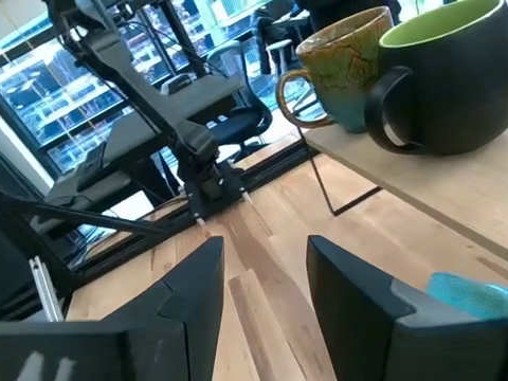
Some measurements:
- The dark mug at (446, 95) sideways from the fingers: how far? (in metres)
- Right: 0.147 m
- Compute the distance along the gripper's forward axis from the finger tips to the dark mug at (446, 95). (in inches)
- 6.7 in
